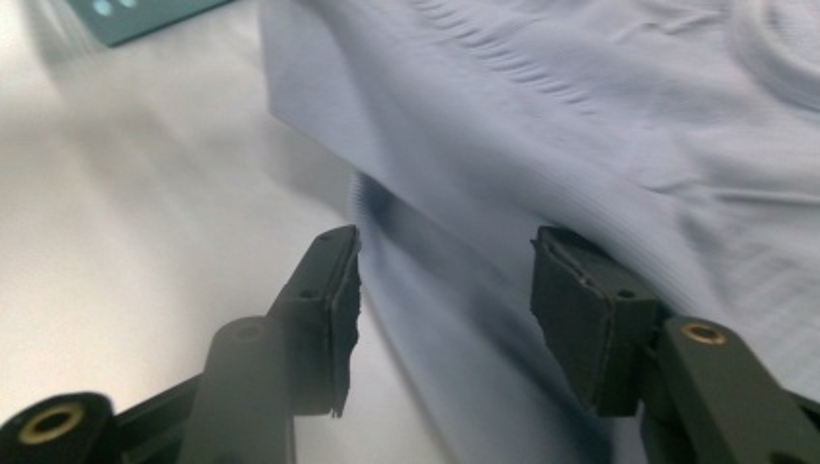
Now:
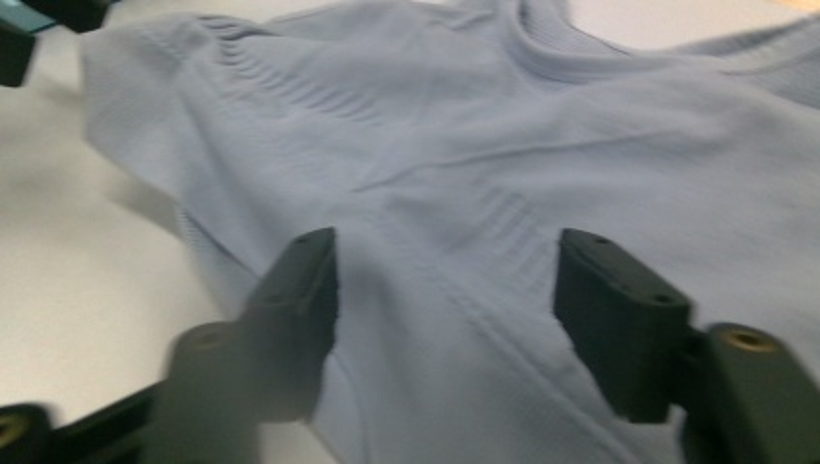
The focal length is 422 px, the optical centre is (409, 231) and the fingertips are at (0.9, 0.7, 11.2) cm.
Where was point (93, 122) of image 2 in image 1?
[277, 92]
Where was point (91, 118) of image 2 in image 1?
[275, 87]
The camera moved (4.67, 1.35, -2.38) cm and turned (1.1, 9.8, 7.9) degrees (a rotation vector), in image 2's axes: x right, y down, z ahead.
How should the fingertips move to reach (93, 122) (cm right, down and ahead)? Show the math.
Match in image 1: (277, 92)
Lens distortion: small
Without the rotation = (277, 92) rotated by (-1.1, -9.8, -7.9) degrees = (174, 117)
Parallax in x = 174 - 93 = 81 px
Pixels from centre = 174 - 409 = -235 px
Depth = (focal length · move right - pixels from centre · move ahead) / parallax = (422 · 4.67 - (-235) · (-2.38)) / 81 = (1970.74 - 559.3) / 81 = 1411.44 / 81 = 17.4 cm
Right of the camera ≈ -13.2 cm
Down from the camera ≈ -4.5 cm
Offset = (right, down, depth) - fingertips = (-13.2, -4.5, 17.4) - (0.9, 0.7, 11.2) = (-14.1, -5.2, 6.2) cm
Between the fingers? no
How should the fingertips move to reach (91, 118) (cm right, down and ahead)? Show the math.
Match in image 1: (275, 87)
Lens distortion: small
Without the rotation = (275, 87) rotated by (-1.1, -9.8, -7.9) degrees = (171, 112)
Parallax in x = 171 - 91 = 80 px
Pixels from centre = 171 - 409 = -238 px
Depth = (focal length · move right - pixels from centre · move ahead) / parallax = (422 · 4.67 - (-238) · (-2.38)) / 80 = (1970.74 - 566.44) / 80 = 1404.3 / 80 = 17.6 cm
Right of the camera = (x - centre x) · depth / focal length = (91 - 409) · 17.6 / 422 = -13.3 cm
Down from the camera = (y - centre y) · depth / focal length = (118 - 231) · 17.6 / 422 = -4.7 cm
Offset = (right, down, depth) - fingertips = (-13.3, -4.7, 17.6) - (0.9, 0.7, 11.2) = (-14.2, -5.4, 6.4) cm
Between the fingers? no
